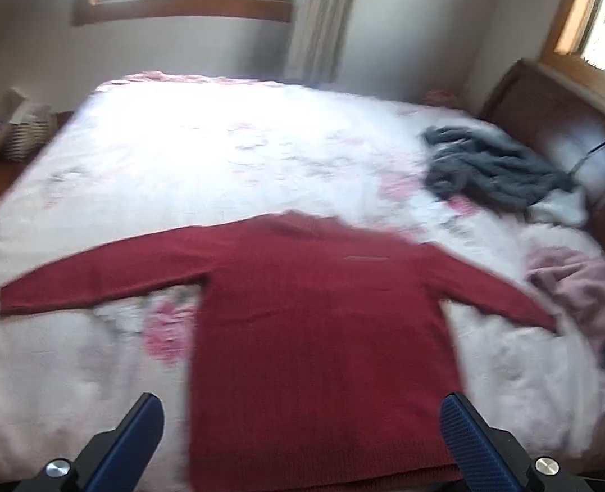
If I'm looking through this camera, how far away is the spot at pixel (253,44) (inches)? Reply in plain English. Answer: 76.7 in, roughly.
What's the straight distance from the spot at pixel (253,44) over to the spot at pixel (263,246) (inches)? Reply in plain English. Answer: Roughly 71.1 in.
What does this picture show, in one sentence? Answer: A dark red long-sleeved sweater is laid out flat on a bed with a pale floral cover, with two gripper fingers at the bottom of the view.
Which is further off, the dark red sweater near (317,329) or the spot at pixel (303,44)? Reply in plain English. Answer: It's the spot at pixel (303,44).
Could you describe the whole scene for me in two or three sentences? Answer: A dark red long-sleeved top lies spread out on a bed with a white and pink floral cover. A crumpled dark grey cloth and a pinkish one sit toward the right, near a dark wooden headboard. Two dark blue and black gripper fingers poke in from the bottom corners, and there are wood-framed windows and a curtain in the background.
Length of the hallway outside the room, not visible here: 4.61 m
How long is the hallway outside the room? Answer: It is 4.61 m long.
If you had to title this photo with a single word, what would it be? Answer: Sweater
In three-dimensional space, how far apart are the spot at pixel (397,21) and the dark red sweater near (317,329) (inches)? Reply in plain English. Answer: Roughly 83.6 in.
